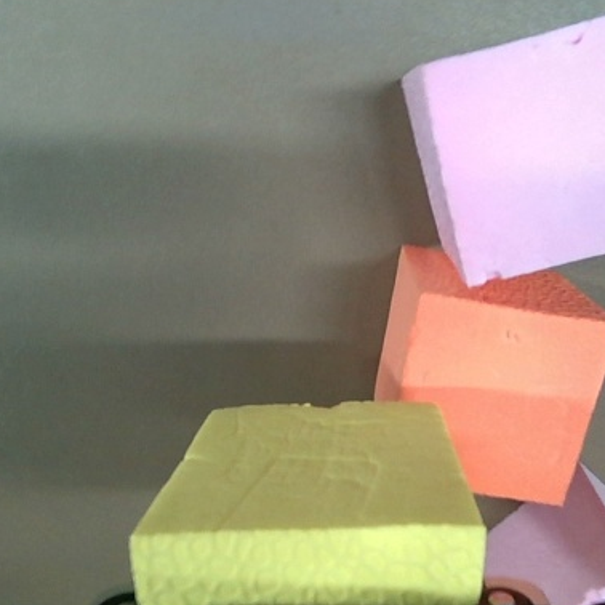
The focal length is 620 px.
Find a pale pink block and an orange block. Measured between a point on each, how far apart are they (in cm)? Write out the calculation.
Pale pink block: pixel (548, 135), depth: about 15.7 cm
Orange block: pixel (512, 352), depth: about 17.5 cm
Offset in the image plane: about 5.7 cm
Depth offset = 17.5 - 15.7 = 1.8 cm
Total distance = sqrt(offset in the image plane^2 + depth offset^2) = sqrt(5.7^2 + 1.8^2) = 6.0 cm
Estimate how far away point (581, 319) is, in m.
0.17
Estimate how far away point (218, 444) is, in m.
0.14
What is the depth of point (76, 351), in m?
0.23
